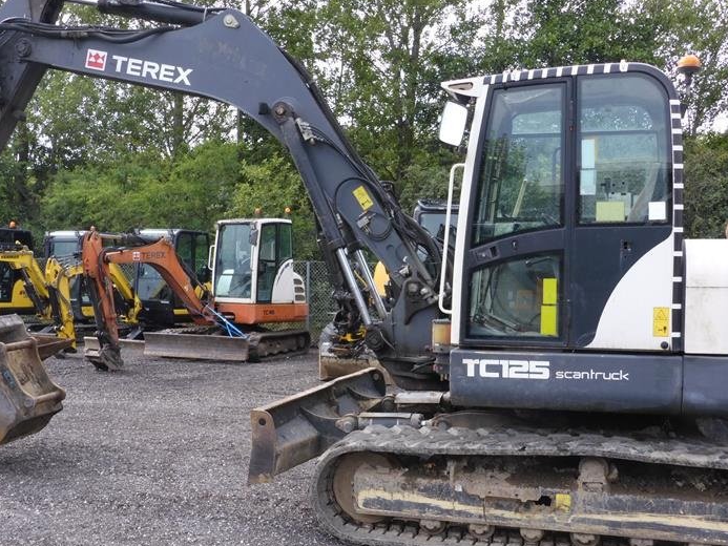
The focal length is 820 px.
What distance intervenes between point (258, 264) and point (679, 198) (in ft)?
37.3

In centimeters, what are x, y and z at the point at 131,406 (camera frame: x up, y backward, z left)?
(-151, -928, 262)

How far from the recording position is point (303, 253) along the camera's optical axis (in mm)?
18838

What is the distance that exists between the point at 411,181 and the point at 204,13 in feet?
40.4

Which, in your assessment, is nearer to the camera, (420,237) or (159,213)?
(420,237)

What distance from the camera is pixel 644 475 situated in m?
4.30

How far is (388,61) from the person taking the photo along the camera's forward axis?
2019cm

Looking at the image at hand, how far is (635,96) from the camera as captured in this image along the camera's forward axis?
4.34 m

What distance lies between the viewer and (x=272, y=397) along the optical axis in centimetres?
994

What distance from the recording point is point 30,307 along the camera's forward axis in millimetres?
18757

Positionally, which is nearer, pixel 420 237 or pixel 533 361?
pixel 533 361

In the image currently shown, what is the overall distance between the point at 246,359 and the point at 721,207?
10.7 m

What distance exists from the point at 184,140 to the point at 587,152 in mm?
19088

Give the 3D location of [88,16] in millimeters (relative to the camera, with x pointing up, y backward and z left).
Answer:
(6306, -20793, 6770)

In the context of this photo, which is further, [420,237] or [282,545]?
[420,237]

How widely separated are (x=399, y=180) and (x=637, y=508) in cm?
1632

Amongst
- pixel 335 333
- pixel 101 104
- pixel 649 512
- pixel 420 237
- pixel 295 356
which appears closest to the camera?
pixel 649 512

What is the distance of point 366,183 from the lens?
19.9 feet

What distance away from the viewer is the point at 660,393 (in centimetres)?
417

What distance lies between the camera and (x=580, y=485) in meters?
4.28

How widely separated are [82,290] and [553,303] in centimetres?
1460

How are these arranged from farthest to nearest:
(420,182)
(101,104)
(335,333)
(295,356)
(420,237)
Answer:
(101,104) → (420,182) → (295,356) → (335,333) → (420,237)

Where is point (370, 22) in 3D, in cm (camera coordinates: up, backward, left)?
(590, -1975, -16)
